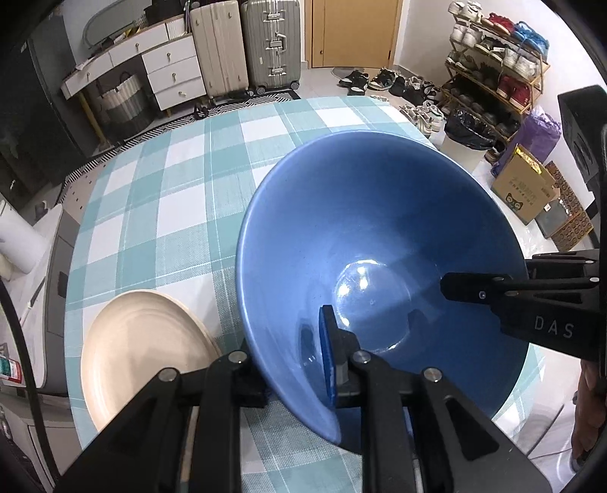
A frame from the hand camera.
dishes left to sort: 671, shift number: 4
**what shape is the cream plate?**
it's round.

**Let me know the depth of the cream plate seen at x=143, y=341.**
19.0cm

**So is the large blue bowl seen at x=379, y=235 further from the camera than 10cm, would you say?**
yes

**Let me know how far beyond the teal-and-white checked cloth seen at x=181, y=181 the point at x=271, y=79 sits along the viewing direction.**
92.1cm

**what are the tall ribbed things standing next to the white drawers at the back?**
suitcases

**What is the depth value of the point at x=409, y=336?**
15.1cm

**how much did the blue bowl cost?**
can't tell from the photo

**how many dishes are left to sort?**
671 dishes

